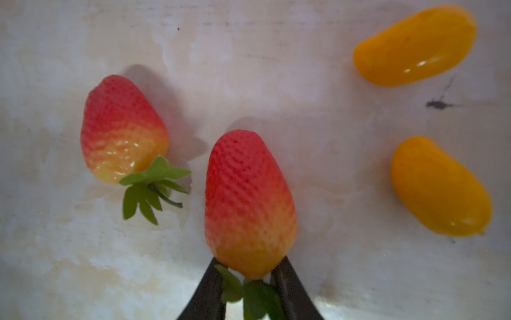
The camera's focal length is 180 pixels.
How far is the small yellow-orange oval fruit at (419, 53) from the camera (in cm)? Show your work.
Physical size: about 2.3 cm
Edge pixels: (404, 19), (430, 76)
Size in pixels = sqrt((430 - 404)^2 + (76 - 19)^2) = 63 px
Distance = focal length * physical size / size in pixels = 180 * 2.3 / 63 = 6.6 cm
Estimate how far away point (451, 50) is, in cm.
6.6
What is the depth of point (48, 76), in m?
0.123
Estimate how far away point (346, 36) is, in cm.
8.9
